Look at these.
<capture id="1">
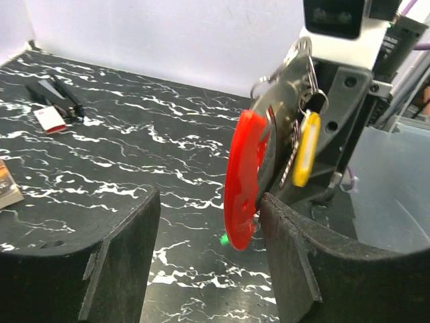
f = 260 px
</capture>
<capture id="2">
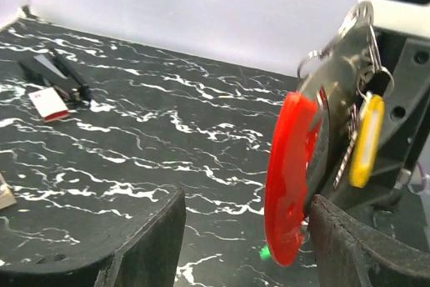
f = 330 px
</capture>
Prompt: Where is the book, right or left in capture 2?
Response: left

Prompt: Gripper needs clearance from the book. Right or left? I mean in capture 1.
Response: right

